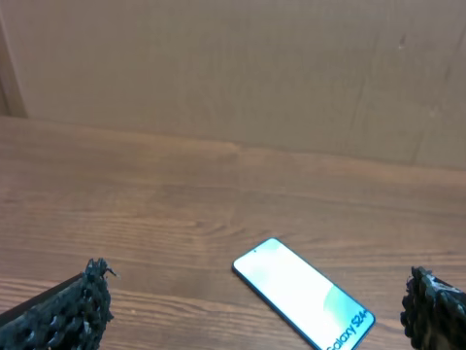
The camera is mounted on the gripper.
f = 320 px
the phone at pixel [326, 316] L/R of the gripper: Right.
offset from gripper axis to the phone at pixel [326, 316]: Right 68 millimetres, down 206 millimetres.
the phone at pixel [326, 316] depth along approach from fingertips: 161 millimetres.
